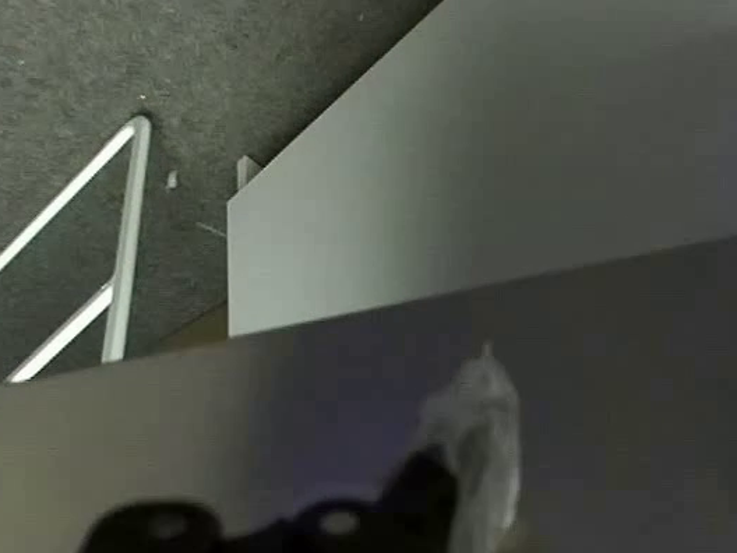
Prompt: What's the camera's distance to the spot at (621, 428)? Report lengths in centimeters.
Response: Approx. 17.6 cm

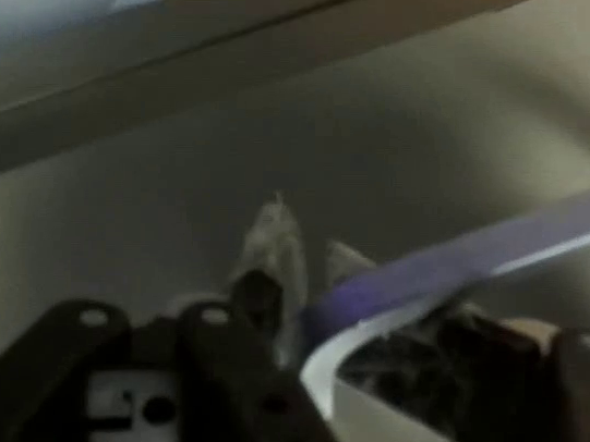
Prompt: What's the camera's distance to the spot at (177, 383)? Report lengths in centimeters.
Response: Approx. 12.1 cm

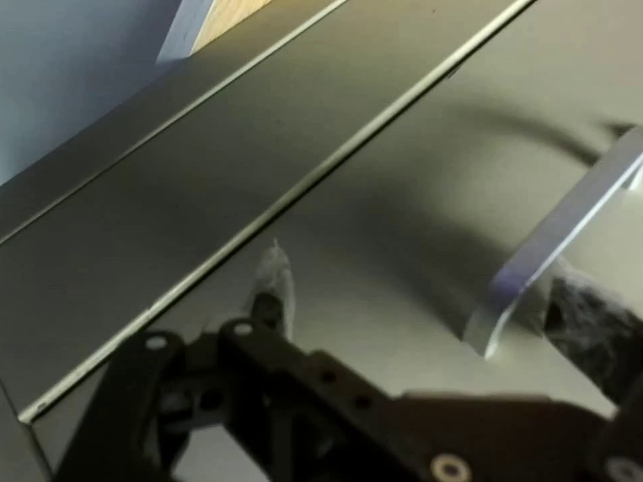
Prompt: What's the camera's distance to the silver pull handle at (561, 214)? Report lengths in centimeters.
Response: Approx. 14.5 cm

